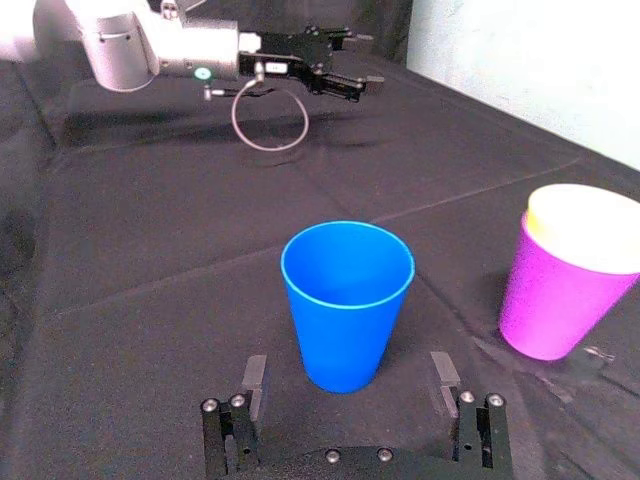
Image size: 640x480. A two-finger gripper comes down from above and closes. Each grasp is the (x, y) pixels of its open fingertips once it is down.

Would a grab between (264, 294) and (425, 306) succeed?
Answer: Yes

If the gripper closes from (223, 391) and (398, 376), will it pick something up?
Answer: No

